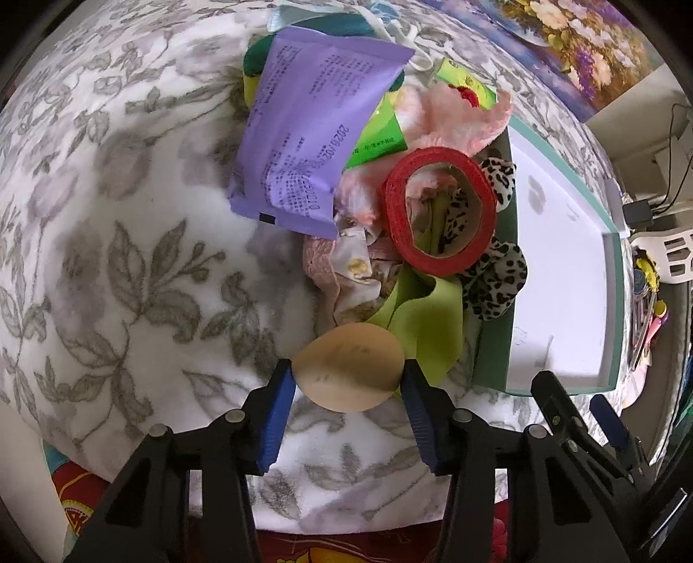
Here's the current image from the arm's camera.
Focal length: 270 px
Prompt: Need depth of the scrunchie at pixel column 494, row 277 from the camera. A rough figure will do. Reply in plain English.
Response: Depth: 12 cm.

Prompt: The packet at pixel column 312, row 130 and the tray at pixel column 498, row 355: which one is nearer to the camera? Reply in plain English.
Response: The packet, by the look of it.

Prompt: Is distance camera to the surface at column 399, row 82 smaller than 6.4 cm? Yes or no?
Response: No.

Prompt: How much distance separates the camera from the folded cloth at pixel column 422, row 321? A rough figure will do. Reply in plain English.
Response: Its depth is about 12 cm.

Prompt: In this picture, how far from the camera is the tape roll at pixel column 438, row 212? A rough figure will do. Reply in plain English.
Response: 14 cm.

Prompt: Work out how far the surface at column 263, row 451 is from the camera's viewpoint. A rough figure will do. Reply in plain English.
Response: 7 cm or so.

